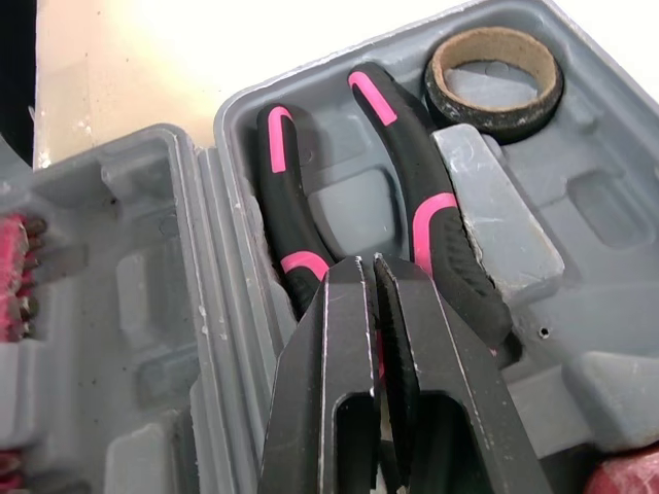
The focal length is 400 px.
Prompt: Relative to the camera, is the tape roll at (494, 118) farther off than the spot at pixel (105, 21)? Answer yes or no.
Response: no

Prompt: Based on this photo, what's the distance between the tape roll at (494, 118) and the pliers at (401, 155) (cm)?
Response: 2.9

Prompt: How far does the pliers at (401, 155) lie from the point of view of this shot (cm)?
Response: 11.6

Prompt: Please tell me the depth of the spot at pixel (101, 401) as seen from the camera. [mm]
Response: 109

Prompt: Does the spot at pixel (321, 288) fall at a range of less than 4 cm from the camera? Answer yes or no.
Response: no

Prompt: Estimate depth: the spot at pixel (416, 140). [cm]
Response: 11.5

